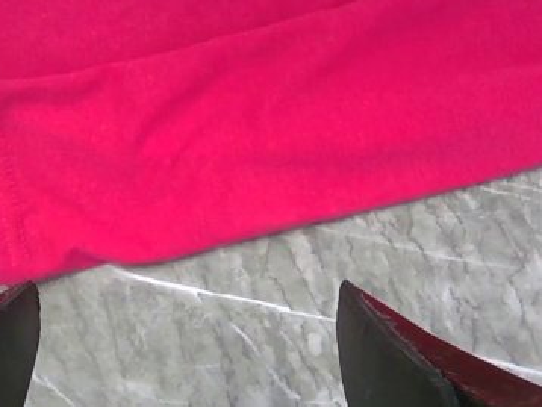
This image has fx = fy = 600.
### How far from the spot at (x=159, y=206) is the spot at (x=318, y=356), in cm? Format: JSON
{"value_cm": 10.0}

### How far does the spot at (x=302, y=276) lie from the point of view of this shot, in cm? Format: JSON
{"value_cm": 27.6}

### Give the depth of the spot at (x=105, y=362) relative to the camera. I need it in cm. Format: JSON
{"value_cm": 27.2}

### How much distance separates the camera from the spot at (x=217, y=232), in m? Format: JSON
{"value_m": 0.271}

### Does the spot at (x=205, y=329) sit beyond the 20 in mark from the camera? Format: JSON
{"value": false}

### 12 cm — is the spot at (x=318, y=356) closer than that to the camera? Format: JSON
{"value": false}

